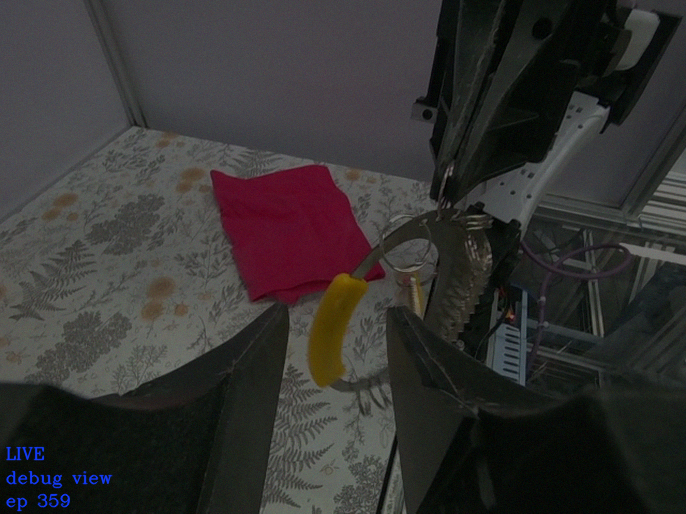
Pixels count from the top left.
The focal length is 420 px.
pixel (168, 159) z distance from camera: 819 millimeters
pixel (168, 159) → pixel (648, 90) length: 826 millimeters
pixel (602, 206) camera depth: 740 millimeters
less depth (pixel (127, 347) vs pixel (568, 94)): pixel (568, 94)
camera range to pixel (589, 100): 490 millimeters
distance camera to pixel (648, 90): 611 millimeters
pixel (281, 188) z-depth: 722 millimeters
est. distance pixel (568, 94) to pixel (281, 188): 568 millimeters
